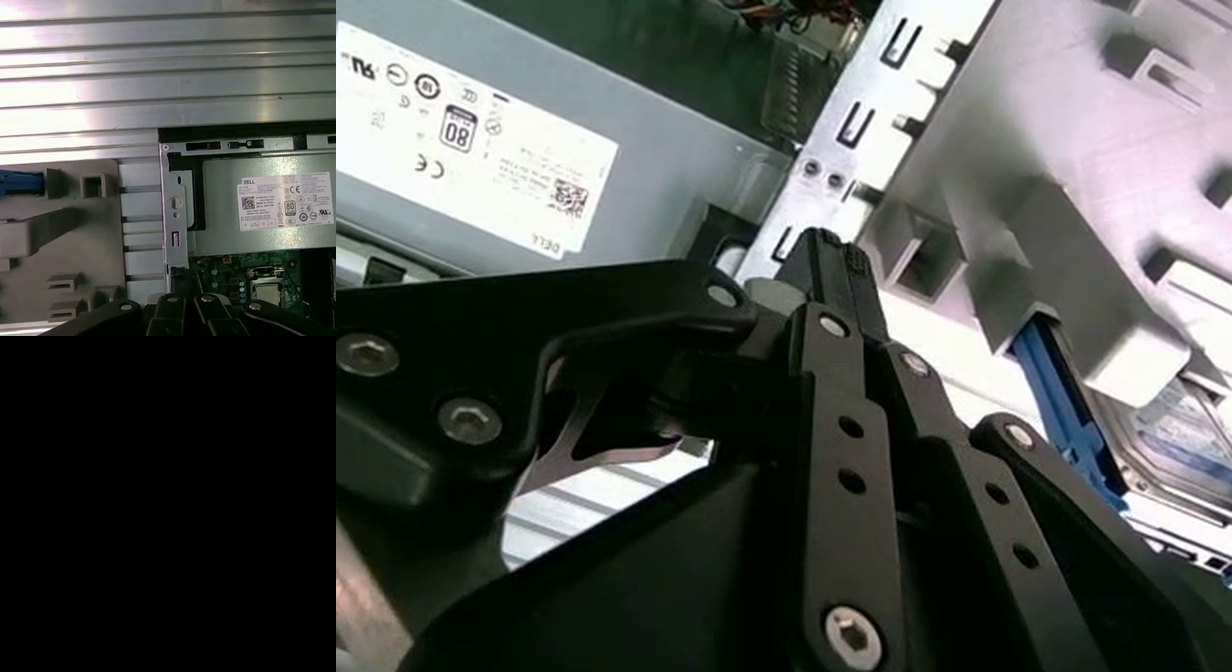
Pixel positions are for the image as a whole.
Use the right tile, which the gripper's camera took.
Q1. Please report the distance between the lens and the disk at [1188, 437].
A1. 327 mm from the camera.

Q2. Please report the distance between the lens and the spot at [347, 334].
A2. 76 mm from the camera.

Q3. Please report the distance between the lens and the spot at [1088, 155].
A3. 358 mm from the camera.

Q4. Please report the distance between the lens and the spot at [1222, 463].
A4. 320 mm from the camera.

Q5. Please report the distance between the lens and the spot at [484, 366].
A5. 81 mm from the camera.

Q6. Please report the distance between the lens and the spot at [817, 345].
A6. 114 mm from the camera.

